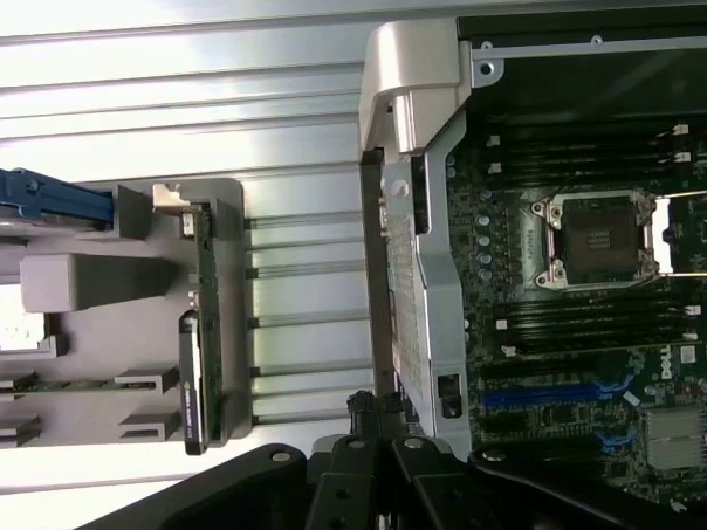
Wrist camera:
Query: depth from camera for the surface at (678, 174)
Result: 14.0 in
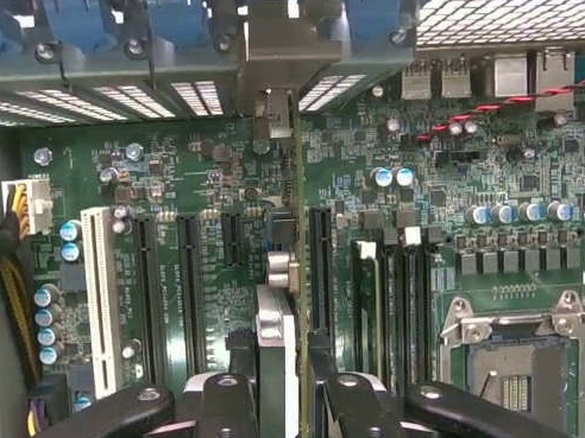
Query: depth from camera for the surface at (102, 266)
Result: 8.0 in
